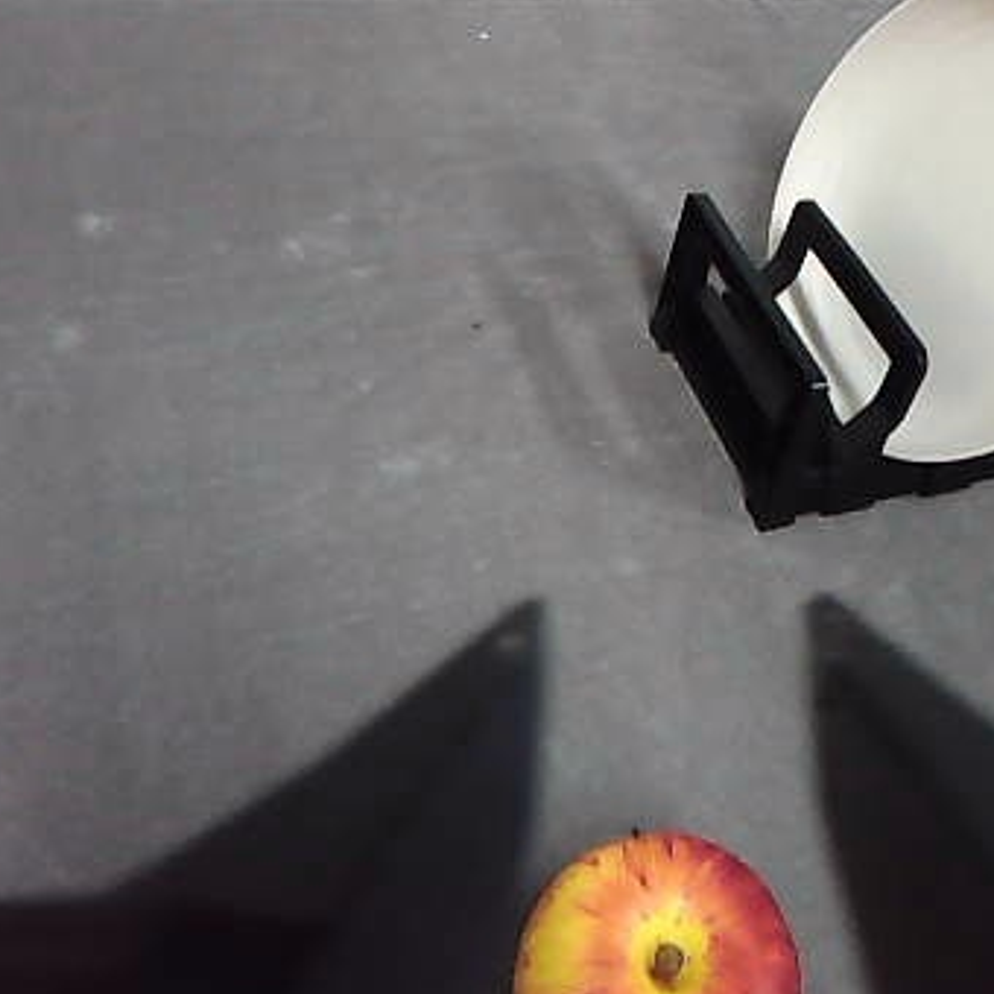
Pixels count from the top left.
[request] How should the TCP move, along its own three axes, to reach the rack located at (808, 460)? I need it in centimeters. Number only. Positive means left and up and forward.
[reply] (-5.1, -13.9, +35.4)
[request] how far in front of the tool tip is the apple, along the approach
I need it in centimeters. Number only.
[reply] 14.2
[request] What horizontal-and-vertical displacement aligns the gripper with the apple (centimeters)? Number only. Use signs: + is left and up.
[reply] (+0.4, -17.7)
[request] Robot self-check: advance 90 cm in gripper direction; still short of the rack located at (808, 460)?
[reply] no
